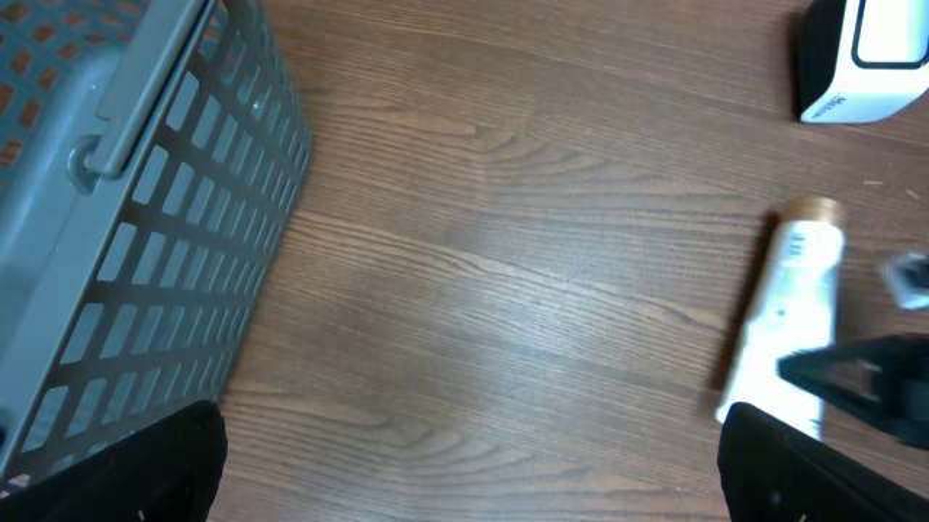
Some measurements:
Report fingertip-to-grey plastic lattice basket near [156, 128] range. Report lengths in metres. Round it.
0.18 m
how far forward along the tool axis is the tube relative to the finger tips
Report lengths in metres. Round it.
0.27 m
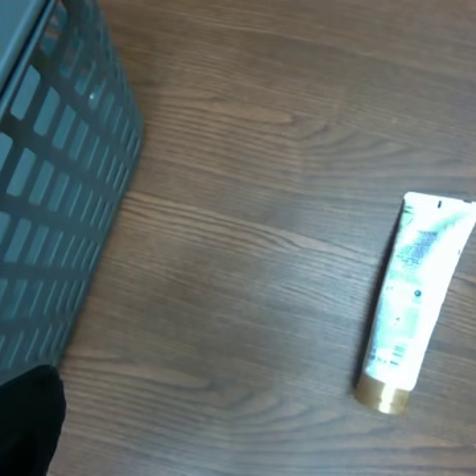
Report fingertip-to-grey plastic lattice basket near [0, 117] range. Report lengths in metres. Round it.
0.18 m
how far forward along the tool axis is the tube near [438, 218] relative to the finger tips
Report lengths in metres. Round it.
0.32 m
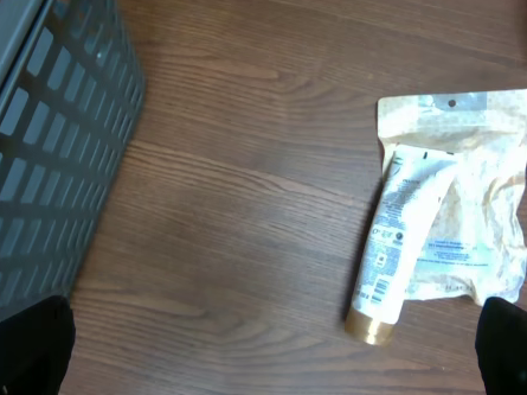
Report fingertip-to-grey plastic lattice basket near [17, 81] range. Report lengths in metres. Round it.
0.18 m
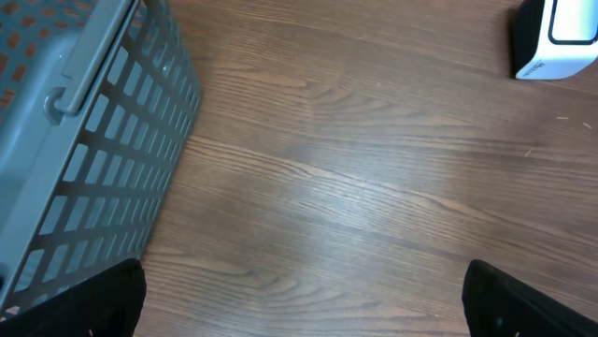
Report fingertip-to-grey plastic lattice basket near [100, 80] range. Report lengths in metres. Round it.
0.18 m
